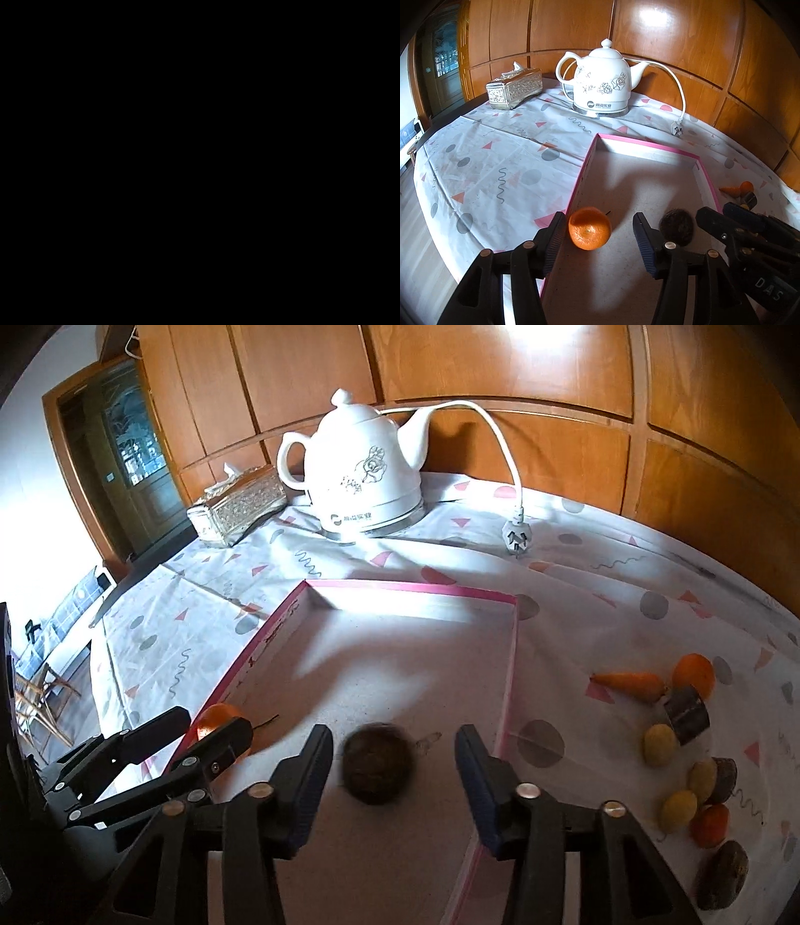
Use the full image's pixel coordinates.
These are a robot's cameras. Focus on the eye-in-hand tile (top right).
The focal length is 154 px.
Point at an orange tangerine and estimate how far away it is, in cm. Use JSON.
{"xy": [589, 228], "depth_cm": 12.2}
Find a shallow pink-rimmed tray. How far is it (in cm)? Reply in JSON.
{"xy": [646, 145], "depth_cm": 24.1}
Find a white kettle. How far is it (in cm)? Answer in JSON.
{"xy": [602, 83], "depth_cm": 29.6}
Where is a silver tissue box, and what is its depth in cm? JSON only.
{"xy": [514, 89], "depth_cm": 34.8}
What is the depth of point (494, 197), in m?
0.171
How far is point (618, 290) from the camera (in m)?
0.112
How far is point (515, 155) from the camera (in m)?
0.234
